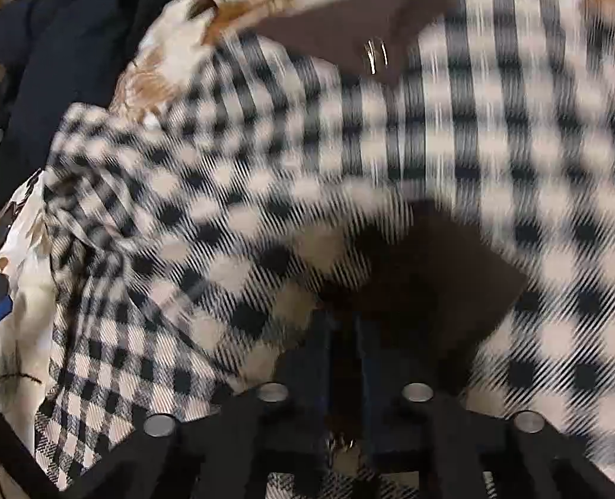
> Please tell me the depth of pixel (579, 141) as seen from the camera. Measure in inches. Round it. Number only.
5
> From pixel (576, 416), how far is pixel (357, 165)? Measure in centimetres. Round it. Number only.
14
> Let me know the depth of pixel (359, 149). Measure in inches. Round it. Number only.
7
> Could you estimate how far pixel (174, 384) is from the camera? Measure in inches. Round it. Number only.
6
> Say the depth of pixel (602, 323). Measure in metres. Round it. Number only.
0.10
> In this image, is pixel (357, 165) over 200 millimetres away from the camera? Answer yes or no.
No
